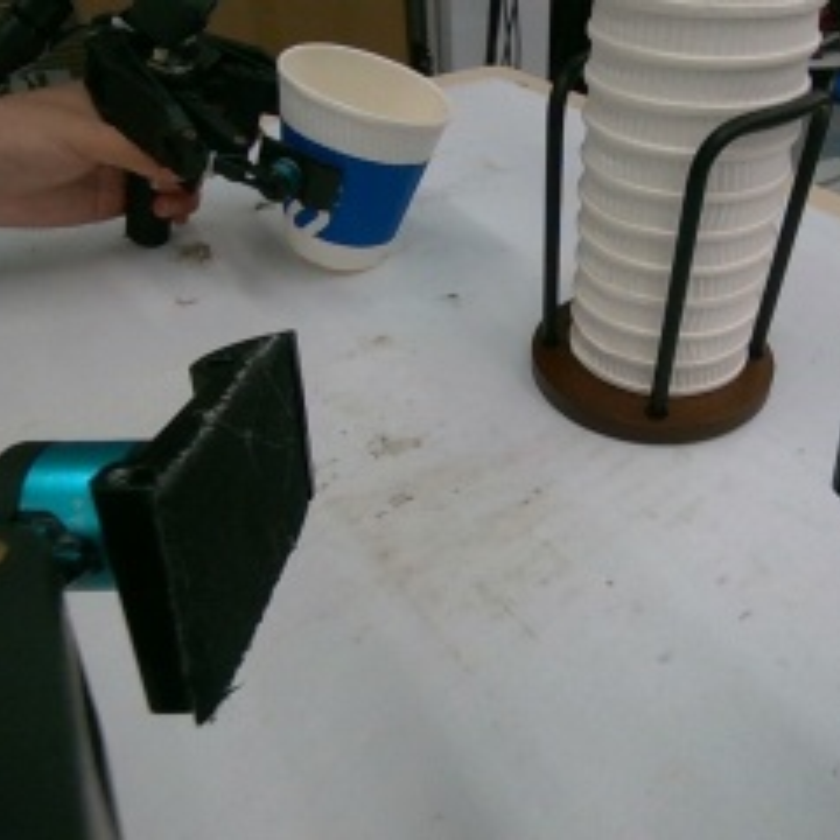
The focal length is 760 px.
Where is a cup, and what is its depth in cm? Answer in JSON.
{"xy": [348, 110], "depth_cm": 33.9}
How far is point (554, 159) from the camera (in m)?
0.289
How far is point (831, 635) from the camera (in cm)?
23.9
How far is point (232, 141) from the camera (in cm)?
34.8
